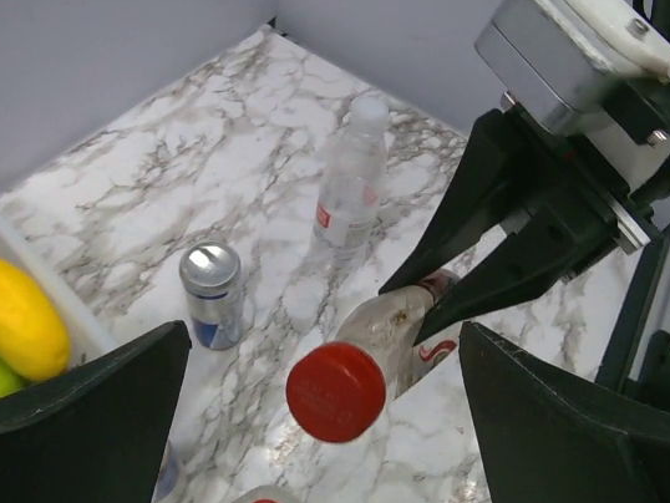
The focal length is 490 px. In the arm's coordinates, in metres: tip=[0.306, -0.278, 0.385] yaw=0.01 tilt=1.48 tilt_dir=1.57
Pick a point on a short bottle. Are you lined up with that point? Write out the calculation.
Short bottle: pixel (340, 387)
Going straight down, the gripper lands at: (303, 404)
Offset right in the picture ≈ 0.014 m
Offset up in the picture ≈ 0.004 m
Picture right, in the arm's axes = (cos(yaw), sin(yaw)) = (cos(0.01), sin(0.01)) = (1.000, 0.010)
Picture up, in the arm's axes = (-sin(yaw), cos(yaw)) = (-0.010, 1.000)
Move = offset right * picture right + offset up * picture up = 0.014 * (1.000, 0.010) + 0.004 * (-0.010, 1.000) = (0.014, 0.004) m
Target = tip + move = (0.306, -0.278) + (0.014, 0.004) = (0.320, -0.274) m
Length of the move = sqrt(0.014^2 + 0.004^2) = 0.015 m
Lined up (within 0.02 m)? 0.015 < 0.02, so yes
